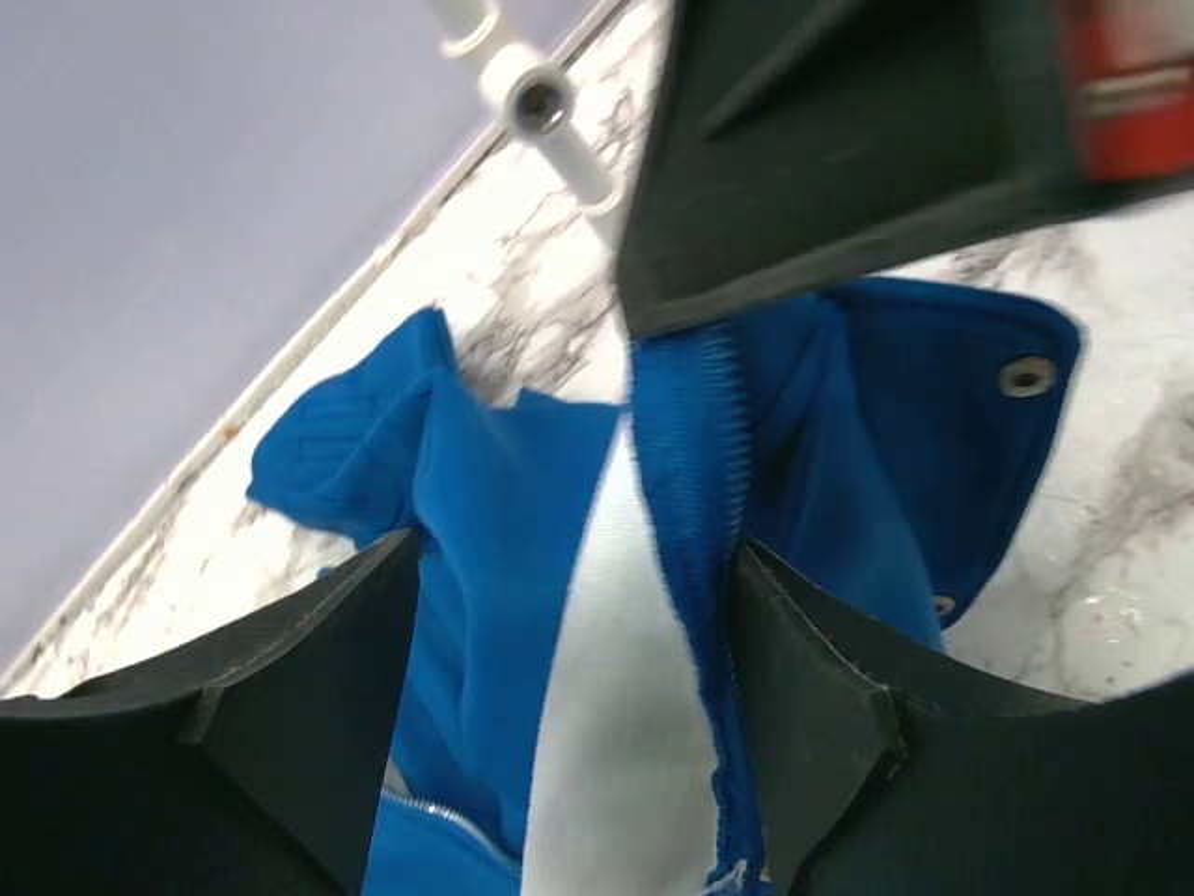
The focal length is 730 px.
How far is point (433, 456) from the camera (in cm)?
30.2
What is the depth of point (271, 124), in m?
0.524
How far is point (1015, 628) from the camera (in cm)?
30.2
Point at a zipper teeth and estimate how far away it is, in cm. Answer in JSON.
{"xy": [416, 803], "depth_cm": 30.3}
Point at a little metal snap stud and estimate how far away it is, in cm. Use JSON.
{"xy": [1027, 378], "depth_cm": 18.7}
